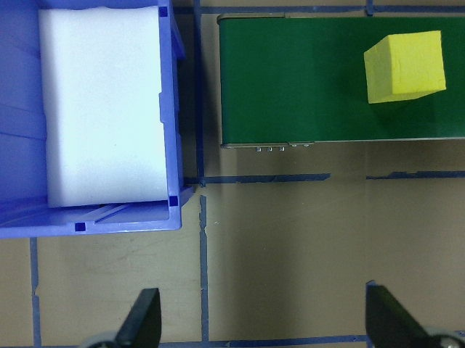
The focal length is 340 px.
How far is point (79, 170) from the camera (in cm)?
43.2
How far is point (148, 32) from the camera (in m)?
0.43
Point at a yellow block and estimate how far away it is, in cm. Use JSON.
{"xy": [404, 67], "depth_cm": 34.3}
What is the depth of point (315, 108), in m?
0.40
